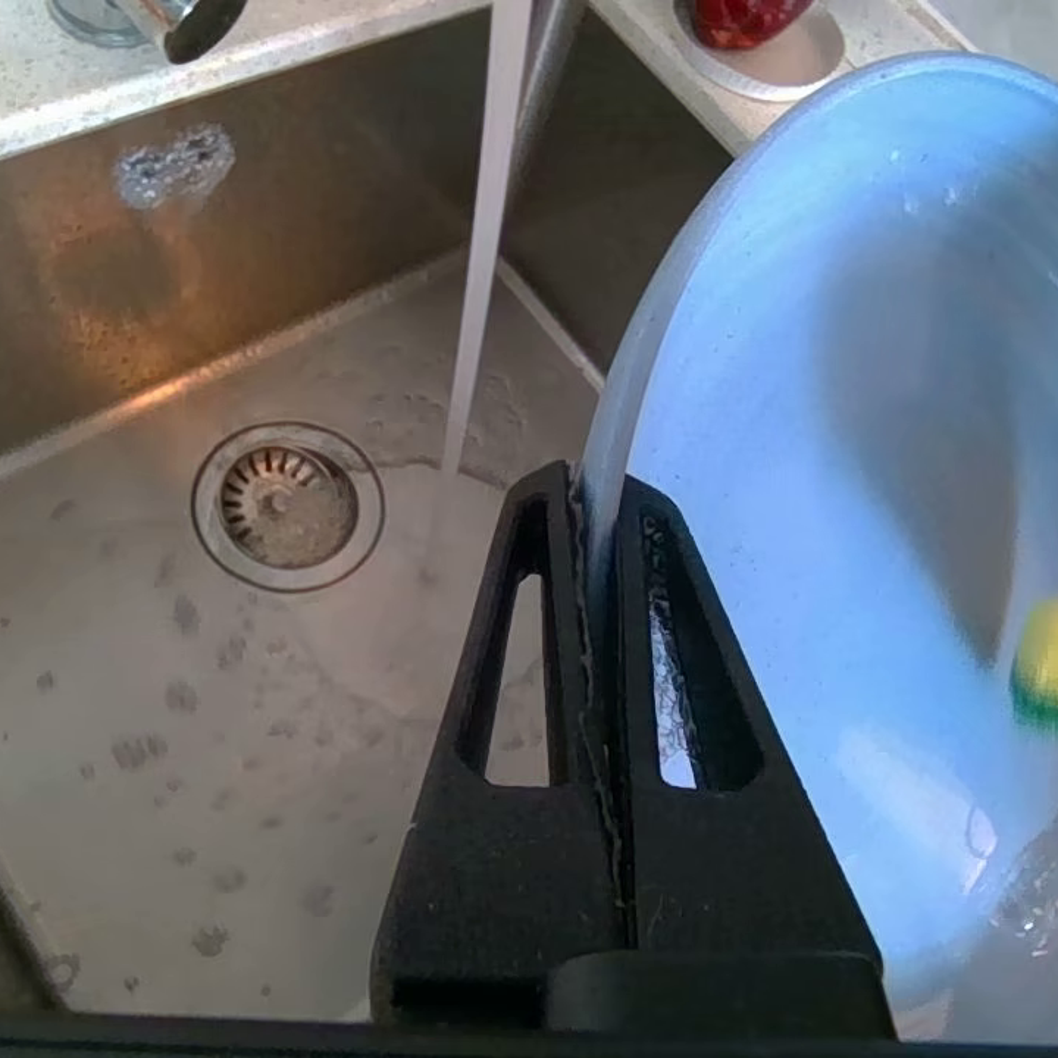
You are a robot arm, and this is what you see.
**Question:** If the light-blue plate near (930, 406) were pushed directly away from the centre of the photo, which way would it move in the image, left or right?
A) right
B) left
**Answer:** A)

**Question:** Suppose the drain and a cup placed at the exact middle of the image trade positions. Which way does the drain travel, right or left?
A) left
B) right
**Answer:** B)

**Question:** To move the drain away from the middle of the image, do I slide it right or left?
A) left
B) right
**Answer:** A)

